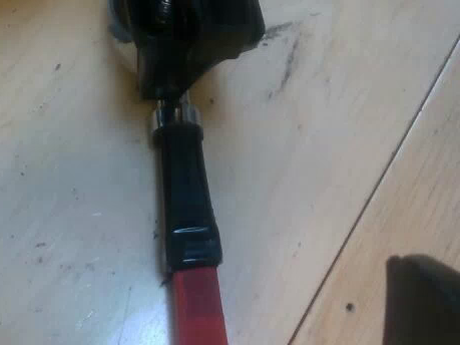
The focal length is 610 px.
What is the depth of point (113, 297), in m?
0.291
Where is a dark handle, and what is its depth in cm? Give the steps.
Location: (193, 247)
Edges: (178, 123), (195, 267)
Span in the image = √((195 − 178)² + (267 − 123)²) = 145 px
Real span ≈ 7.1 cm
Depth = focal length × real span / span in the image = 610 × 7.1 / 145 = 29.9 cm
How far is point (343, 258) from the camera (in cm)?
30.5
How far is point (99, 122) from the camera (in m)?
0.321
